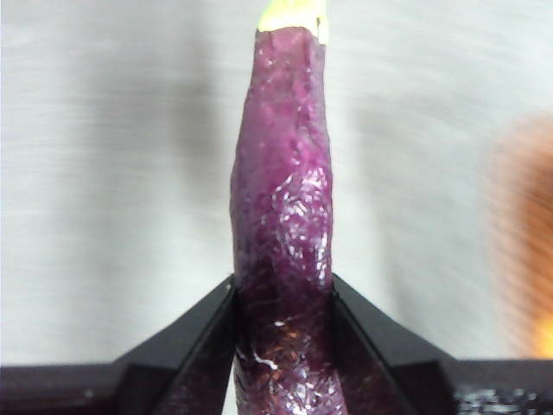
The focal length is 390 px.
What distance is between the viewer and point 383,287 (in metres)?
0.402

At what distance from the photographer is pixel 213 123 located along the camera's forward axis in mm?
375

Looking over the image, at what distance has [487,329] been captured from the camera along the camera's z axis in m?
0.432

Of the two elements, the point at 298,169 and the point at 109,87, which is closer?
the point at 298,169

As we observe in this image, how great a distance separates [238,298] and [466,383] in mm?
72

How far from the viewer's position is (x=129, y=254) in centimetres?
32.1

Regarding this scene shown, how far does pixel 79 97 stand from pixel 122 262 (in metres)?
0.145

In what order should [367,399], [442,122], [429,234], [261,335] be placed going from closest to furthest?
[367,399] → [261,335] → [429,234] → [442,122]

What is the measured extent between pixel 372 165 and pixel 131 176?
0.247 m

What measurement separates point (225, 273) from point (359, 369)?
0.263m

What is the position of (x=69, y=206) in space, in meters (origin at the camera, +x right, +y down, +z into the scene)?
(-0.169, -0.001, 0.313)

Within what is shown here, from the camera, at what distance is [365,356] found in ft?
0.290

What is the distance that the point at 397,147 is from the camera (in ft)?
1.470

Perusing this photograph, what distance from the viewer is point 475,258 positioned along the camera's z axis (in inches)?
17.57

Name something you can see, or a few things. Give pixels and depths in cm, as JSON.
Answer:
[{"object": "dark purple eggplant", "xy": [283, 233], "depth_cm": 10.6}]

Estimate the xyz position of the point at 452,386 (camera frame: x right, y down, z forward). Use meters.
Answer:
(0.023, 0.024, 0.054)

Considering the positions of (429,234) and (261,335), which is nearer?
(261,335)

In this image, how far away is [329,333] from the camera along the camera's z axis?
0.377 feet
